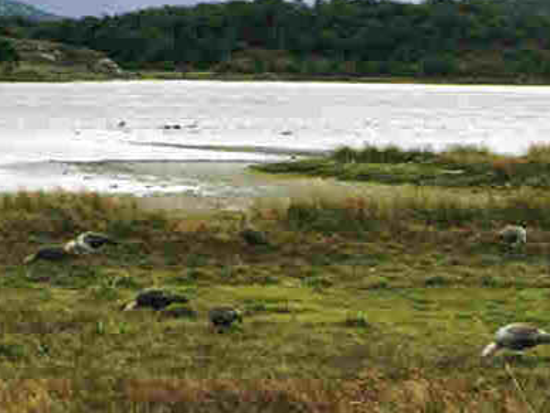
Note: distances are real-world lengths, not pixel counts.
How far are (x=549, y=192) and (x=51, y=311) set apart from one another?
77.5ft

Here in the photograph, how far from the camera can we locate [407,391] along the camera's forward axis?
1056cm

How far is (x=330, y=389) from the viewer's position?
1278 cm

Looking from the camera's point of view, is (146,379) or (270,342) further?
(270,342)

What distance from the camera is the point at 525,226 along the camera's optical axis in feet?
94.6

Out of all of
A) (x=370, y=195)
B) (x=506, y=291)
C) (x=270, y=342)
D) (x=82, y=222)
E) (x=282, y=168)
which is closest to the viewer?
(x=270, y=342)

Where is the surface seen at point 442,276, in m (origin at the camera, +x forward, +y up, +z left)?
(22.85, -1.41, -3.42)

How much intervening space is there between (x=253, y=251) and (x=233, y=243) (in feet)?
2.35

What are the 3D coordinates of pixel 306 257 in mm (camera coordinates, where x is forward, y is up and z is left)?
(25475, -1149, -718)

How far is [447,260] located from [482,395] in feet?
49.5

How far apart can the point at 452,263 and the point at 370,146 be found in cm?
2902

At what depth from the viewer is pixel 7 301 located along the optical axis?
20056mm

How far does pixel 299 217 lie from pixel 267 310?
31.8 ft

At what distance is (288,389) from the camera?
42.0ft

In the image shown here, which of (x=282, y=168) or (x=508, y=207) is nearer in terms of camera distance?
(x=508, y=207)

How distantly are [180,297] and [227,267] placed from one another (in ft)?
15.0

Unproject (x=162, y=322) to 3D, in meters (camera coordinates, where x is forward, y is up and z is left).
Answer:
(18.12, -1.85, 1.78)

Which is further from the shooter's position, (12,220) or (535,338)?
(12,220)

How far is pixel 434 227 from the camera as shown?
28.6 m

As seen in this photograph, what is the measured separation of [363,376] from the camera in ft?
44.3

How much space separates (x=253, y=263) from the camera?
81.6ft

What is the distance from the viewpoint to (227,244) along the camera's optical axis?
2626 cm

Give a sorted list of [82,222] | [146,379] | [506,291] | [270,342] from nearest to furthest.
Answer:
[146,379] < [270,342] < [506,291] < [82,222]
